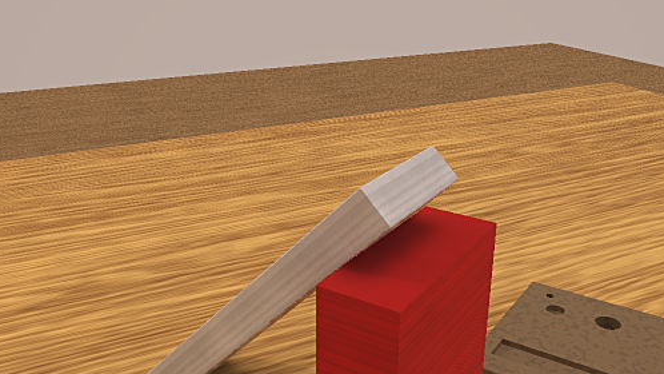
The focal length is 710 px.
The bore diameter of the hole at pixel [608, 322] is 1.4 centimetres.
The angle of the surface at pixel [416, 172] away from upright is 46°.
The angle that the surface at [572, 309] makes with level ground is 0°.
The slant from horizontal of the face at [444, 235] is 0°.
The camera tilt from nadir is 69°.
